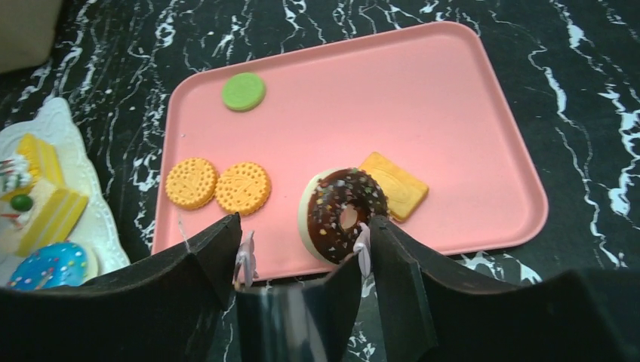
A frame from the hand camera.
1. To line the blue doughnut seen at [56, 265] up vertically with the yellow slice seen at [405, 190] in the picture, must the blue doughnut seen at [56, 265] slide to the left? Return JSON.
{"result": "no"}
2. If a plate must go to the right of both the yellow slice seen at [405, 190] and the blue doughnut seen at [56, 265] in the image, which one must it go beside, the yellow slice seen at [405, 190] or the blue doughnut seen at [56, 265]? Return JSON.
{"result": "the yellow slice"}
